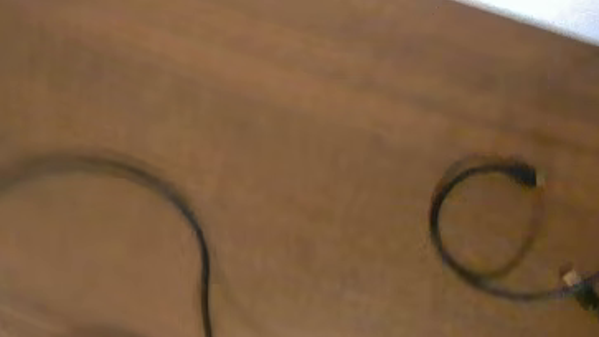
<question>How far is the spot at column 551, row 108 from me, looking through this camera?</question>
<answer>Around 0.500m.</answer>
<question>In this picture, how far from the camera is the spot at column 0, row 75?</question>
<answer>Around 0.437m.</answer>
<question>How far does the camera sit from the spot at column 66, row 123?</question>
<answer>Around 0.434m.</answer>
<question>how far away is the spot at column 134, row 23 from the camera in this shot</question>
<answer>Around 0.467m.</answer>
